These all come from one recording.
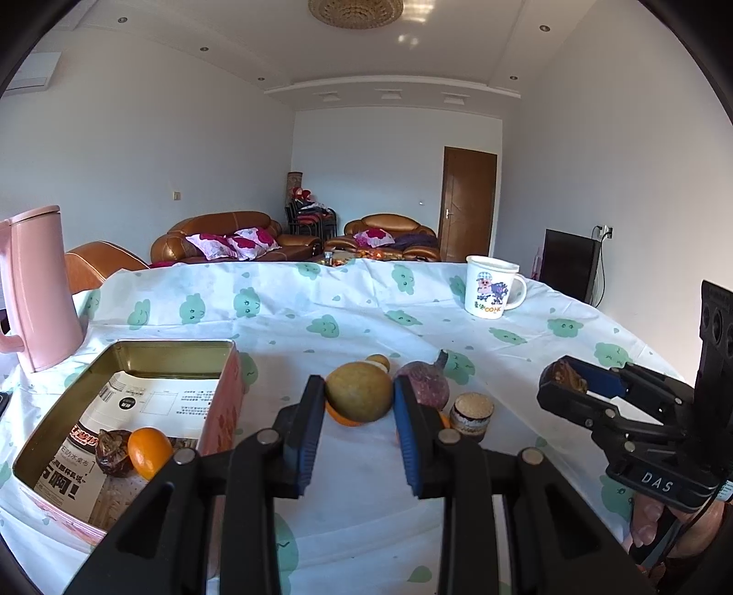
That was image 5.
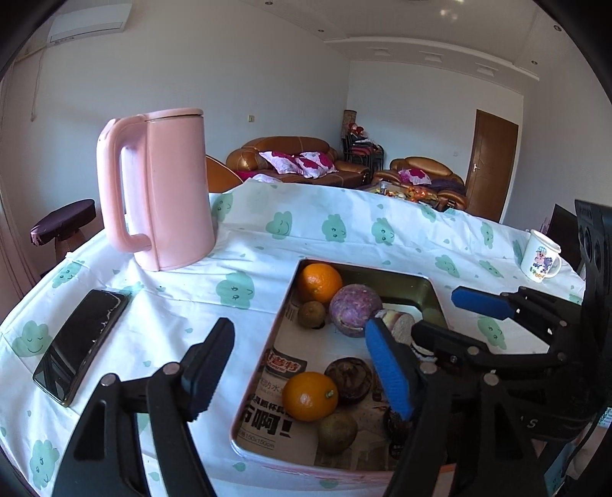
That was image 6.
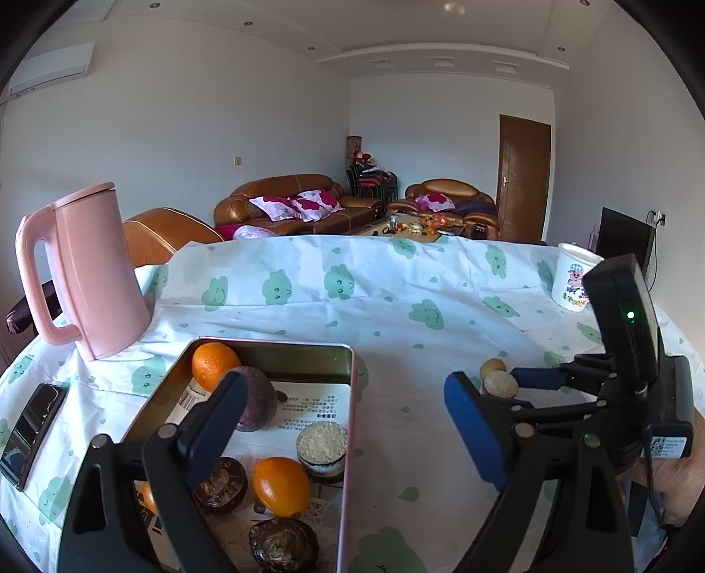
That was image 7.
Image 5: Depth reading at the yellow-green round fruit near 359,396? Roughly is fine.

0.1 m.

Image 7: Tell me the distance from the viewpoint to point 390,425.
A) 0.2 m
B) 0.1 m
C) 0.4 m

A

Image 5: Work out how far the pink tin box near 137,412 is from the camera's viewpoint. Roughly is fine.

0.2 m.

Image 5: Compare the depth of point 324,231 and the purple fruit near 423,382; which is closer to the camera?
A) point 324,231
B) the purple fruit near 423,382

B

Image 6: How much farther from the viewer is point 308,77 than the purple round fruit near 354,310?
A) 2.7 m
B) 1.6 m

A

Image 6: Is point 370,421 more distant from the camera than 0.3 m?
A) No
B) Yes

A

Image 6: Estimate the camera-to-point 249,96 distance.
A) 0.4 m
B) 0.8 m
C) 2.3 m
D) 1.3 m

C

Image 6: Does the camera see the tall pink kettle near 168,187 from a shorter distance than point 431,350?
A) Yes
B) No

B

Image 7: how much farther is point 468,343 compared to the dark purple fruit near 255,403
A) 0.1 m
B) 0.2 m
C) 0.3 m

A

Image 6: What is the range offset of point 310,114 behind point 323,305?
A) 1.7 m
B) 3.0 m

B

